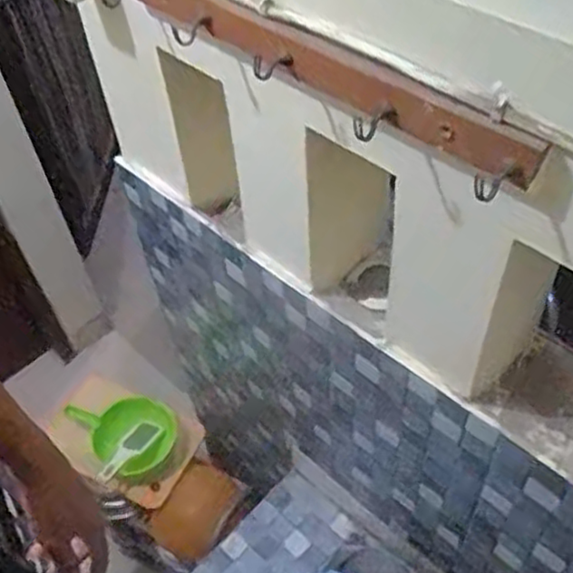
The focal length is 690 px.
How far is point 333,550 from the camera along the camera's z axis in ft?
4.16

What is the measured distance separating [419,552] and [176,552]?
70.3cm

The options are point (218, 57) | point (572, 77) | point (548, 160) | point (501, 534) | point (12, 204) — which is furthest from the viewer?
point (12, 204)

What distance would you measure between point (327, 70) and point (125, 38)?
35.1cm

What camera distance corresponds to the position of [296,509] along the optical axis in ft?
4.49

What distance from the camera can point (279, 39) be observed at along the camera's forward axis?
2.027 ft

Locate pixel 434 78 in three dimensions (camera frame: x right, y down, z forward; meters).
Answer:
(0.114, -0.160, 0.534)

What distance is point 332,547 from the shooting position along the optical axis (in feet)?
4.20

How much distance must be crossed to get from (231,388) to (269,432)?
0.12 metres

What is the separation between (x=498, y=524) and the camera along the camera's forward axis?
2.960ft

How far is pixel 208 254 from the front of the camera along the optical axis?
1.05 metres

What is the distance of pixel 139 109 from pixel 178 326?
0.55 m

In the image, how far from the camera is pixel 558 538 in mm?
805

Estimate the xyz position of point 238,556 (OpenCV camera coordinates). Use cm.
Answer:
(-8.9, 50.2, 129.8)

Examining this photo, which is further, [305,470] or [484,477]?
[305,470]

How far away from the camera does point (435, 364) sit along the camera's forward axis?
849 millimetres

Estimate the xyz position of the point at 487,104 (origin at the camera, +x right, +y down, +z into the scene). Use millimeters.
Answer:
(146, -132, 505)

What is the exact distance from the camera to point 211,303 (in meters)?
1.18

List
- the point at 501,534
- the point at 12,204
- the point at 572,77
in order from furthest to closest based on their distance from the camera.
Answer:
the point at 12,204 → the point at 501,534 → the point at 572,77

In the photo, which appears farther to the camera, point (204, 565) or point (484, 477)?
point (204, 565)

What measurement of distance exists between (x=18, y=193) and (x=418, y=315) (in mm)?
1442

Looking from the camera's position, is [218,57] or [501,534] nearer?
[218,57]

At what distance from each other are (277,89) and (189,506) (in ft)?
4.17
